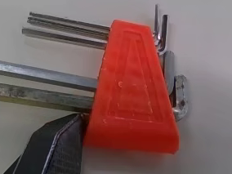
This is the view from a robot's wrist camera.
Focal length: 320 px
Q1. At what distance from the camera does pixel (146, 101) appear?
A. 10 cm
B. 31 cm
C. 17 cm
A1. A. 10 cm

Q2. Distance to pixel (40, 14) exceeds distance to the holder at (133, 88) by how much (centimeters)? Roughly is fine.
A2. 3 cm

Q3. If I'm looking through this camera, how far away is pixel (140, 124)?
A. 9 cm
B. 3 cm
C. 6 cm
D. 15 cm
A3. A. 9 cm

Q4. Quick one: depth of pixel (12, 95)?
A. 25 cm
B. 16 cm
C. 10 cm
D. 7 cm
A4. C. 10 cm

Q5. how far away is pixel (31, 153) from the camera in this shot
A. 2 cm
B. 7 cm
C. 4 cm
D. 12 cm
A5. B. 7 cm

Q6. Please verify whether the lens is less than 29 cm from pixel (53, 39).
A. Yes
B. No
A6. A. Yes

Q7. What distance separates pixel (67, 104) from the camera?
A. 20 cm
B. 11 cm
A7. B. 11 cm

